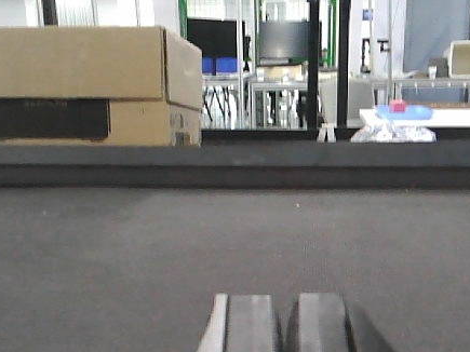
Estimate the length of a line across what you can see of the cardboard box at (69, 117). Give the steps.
Physical size ≈ 8.1 cm
Opposite edges: (69, 100), (69, 145)
Apparent size = 145 - 100 = 45 px
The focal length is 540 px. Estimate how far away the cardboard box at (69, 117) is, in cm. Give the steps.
Depth = focal length × physical size / apparent size = 540 × 8.1 / 45 = 97.2 cm
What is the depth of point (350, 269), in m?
0.609
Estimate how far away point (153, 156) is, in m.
0.969
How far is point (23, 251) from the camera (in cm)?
69.0
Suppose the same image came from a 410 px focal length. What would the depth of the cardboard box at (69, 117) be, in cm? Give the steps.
Depth = focal length × physical size / apparent size = 410 × 8.1 / 45 = 73.8 cm
